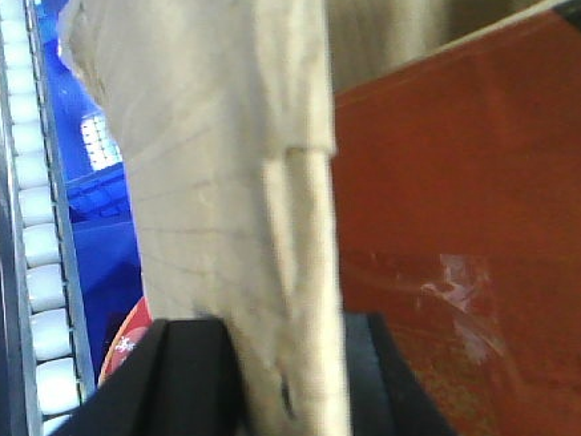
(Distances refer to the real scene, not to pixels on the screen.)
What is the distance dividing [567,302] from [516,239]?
18 millimetres

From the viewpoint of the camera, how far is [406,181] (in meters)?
0.20

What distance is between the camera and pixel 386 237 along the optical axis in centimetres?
23.0

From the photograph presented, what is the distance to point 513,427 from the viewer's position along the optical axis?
0.20 metres

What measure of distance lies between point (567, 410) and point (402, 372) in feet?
0.38

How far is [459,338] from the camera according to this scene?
0.21m

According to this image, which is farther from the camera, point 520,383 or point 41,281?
point 41,281

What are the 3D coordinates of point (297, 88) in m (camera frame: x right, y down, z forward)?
(0.001, -0.015, 0.075)

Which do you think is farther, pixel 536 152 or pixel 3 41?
pixel 3 41

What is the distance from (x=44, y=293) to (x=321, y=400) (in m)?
0.40

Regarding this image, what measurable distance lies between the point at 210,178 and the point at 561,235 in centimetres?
8.7

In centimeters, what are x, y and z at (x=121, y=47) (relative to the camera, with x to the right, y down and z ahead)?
(-4.2, -4.2, 15.7)

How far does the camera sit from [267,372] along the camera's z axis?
85 millimetres

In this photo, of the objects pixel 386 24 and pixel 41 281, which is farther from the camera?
pixel 41 281

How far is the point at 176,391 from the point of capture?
3.36 inches

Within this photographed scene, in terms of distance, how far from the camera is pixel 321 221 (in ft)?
0.25

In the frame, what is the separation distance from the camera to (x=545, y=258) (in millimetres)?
159
